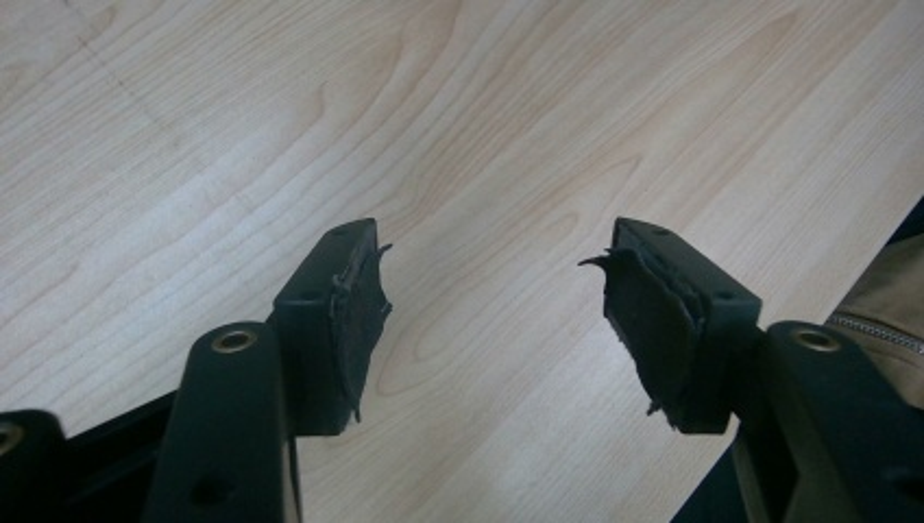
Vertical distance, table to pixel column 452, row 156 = 0 mm
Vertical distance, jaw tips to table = 108 mm
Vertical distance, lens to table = 216 mm
